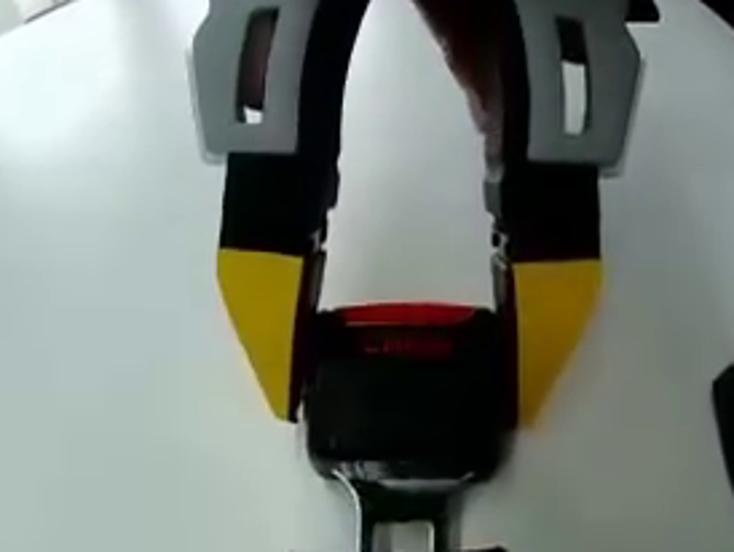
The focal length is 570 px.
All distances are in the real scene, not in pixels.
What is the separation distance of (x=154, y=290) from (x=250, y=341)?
0.08 meters

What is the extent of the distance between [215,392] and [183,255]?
2.58 inches

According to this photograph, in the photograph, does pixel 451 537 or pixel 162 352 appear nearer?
pixel 451 537

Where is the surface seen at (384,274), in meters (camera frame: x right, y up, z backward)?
(0.006, 0.000, -0.188)

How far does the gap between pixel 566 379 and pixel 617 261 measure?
0.06 m

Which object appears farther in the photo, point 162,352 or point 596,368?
point 162,352

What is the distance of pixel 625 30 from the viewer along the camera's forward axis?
4.39 inches

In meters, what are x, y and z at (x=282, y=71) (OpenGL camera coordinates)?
(-0.019, 0.048, -0.123)

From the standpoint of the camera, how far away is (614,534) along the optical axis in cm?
12.2

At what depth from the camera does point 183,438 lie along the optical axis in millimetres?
156

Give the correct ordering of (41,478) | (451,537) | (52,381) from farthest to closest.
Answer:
(52,381) > (41,478) > (451,537)

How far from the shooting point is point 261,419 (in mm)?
156

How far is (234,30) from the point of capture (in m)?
0.12

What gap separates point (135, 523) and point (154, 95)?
25.5cm

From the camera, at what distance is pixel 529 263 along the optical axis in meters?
0.12

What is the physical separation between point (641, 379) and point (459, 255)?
0.235 feet

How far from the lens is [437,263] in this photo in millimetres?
189

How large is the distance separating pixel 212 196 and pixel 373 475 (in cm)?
14.4

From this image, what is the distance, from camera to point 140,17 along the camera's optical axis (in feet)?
1.44

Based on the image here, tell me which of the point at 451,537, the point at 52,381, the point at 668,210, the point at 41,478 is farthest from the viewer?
the point at 668,210

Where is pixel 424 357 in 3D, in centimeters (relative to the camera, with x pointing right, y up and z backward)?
(1.4, -2.0, -13.7)

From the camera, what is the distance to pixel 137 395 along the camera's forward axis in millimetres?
168

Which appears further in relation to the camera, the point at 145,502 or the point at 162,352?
the point at 162,352
